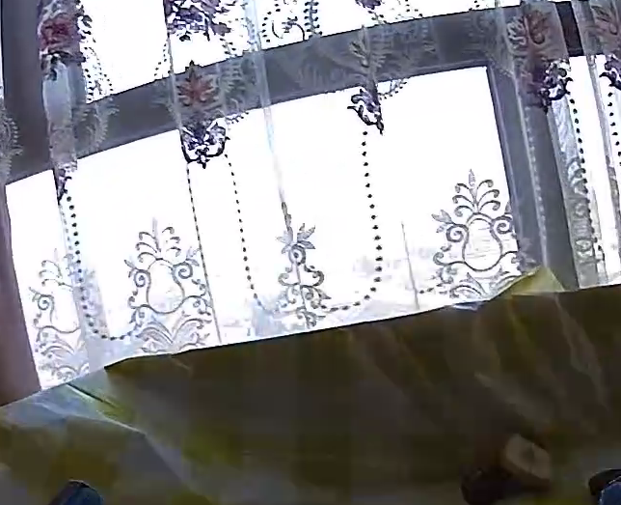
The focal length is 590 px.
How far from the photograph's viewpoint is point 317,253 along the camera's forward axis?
2.258 feet

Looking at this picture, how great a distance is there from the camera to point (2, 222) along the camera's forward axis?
1.983 feet

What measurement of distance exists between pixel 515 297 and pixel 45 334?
58.9 cm

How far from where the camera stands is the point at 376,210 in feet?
2.221

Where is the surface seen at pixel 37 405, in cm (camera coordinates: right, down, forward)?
(-25.3, 13.2, 49.1)

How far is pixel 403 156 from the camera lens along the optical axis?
0.692 metres

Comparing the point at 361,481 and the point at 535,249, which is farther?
the point at 535,249

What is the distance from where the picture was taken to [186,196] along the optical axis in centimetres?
72.1

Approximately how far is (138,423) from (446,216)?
0.444m

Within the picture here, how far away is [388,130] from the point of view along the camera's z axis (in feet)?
2.215

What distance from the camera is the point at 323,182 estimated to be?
0.688m

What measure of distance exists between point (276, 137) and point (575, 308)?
39.0 cm

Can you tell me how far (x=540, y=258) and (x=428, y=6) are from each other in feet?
1.144

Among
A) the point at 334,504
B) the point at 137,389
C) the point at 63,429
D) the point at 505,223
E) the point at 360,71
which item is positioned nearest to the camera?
the point at 63,429

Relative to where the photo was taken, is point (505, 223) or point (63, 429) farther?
point (505, 223)

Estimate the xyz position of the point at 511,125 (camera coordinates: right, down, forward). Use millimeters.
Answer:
(256, -169, 728)

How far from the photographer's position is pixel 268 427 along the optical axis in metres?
0.606

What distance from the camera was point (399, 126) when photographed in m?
0.696

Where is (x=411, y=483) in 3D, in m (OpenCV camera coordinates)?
(0.101, 0.232, 0.562)

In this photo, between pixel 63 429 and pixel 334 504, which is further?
pixel 334 504

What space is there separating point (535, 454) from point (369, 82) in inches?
17.55

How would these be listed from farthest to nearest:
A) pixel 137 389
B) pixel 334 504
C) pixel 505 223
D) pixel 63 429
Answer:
1. pixel 505 223
2. pixel 137 389
3. pixel 334 504
4. pixel 63 429

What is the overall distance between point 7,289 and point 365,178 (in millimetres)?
422
